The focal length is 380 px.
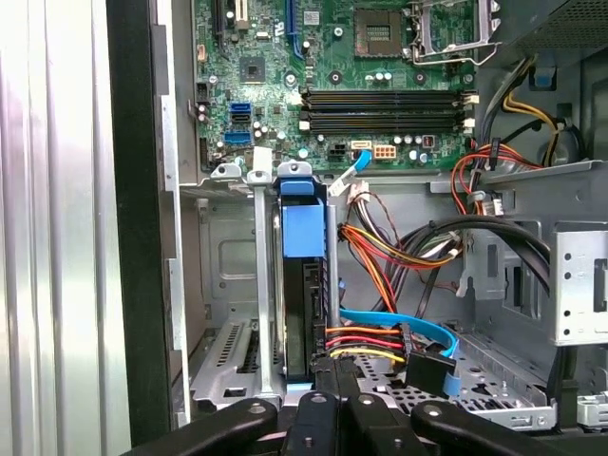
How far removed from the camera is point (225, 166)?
0.191 meters

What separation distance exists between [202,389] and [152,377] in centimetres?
3.8

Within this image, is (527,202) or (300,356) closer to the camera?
(300,356)

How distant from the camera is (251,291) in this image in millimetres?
355

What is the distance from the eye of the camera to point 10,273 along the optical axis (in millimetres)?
343

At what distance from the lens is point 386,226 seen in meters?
0.354

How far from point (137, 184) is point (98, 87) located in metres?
0.225

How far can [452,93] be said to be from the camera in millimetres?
332

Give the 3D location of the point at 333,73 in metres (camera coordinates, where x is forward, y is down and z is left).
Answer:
(0.333, -0.141, -0.027)

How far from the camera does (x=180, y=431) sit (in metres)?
0.098

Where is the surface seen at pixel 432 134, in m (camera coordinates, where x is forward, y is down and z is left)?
(0.340, -0.089, -0.117)

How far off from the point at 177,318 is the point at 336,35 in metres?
0.276

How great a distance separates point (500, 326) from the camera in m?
0.315

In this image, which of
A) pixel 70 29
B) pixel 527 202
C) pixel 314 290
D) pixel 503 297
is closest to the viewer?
pixel 314 290

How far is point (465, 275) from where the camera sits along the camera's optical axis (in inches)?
12.03

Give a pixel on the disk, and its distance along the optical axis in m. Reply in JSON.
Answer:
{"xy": [304, 228], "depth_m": 0.197}

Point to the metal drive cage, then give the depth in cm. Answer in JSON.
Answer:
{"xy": [228, 275], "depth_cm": 35.4}

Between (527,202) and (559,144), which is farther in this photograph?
(559,144)

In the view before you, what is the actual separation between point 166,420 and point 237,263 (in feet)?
0.602
